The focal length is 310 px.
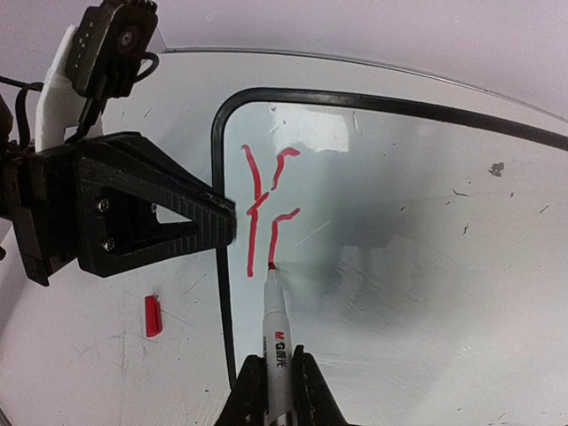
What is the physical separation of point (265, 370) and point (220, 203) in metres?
0.08

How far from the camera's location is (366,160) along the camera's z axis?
114mm

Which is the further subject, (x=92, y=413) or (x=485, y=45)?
(x=485, y=45)

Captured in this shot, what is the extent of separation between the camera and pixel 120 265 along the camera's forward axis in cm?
13.8

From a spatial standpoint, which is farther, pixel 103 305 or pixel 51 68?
pixel 103 305

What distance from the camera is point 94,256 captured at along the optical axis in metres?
0.13

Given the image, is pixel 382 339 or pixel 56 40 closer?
pixel 382 339

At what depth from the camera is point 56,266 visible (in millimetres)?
127

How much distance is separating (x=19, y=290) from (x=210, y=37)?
2.030ft

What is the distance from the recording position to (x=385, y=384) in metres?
0.16

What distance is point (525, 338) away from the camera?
12.1 centimetres

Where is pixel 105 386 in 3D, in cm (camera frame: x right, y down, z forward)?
(-17.9, 18.0, 25.0)

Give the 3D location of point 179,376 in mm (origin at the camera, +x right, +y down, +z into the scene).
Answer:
(-91, 152, 249)

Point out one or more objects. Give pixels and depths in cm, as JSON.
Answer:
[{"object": "board", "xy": [408, 231], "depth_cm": 12.0}, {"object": "white marker", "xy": [277, 333], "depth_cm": 10.3}]

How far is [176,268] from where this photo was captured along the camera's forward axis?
31.1 cm

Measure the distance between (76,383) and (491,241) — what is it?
15.32 inches

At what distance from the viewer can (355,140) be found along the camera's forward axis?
0.368 ft

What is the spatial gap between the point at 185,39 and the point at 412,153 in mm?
710
